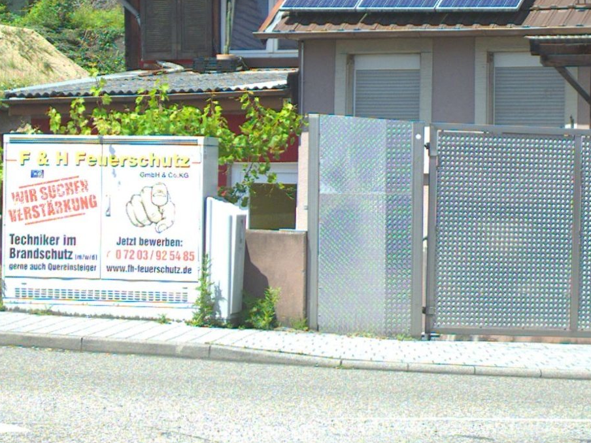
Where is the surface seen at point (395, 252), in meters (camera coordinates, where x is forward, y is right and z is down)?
(19.50, 0.87, 0.27)

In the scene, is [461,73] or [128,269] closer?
[128,269]

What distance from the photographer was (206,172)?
751 inches

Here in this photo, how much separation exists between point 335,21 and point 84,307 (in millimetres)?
7379

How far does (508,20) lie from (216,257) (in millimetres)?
6795

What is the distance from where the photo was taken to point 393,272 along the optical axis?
19.5 meters

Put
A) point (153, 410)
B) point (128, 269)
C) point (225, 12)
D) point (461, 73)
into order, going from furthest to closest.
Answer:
point (225, 12) > point (461, 73) > point (128, 269) > point (153, 410)

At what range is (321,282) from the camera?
19.6m

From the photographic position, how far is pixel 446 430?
12.4 meters

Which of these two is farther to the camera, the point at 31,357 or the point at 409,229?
the point at 409,229

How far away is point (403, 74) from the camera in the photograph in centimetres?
2563

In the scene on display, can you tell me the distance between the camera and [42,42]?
4799 cm

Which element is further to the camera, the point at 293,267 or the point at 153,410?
the point at 293,267

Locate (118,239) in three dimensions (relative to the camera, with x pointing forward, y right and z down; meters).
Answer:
(19.25, -1.53, 0.16)

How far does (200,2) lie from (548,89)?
735 cm

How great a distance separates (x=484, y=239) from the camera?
771 inches

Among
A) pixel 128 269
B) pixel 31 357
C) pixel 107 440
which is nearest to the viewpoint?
pixel 107 440

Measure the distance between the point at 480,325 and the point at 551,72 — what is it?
5812 mm

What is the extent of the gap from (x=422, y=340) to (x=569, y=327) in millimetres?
1385

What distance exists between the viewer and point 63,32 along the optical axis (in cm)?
4878

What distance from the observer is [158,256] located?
19.1m

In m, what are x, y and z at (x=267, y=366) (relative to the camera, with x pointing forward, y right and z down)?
(17.12, -0.21, 1.10)

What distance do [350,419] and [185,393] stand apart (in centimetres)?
165
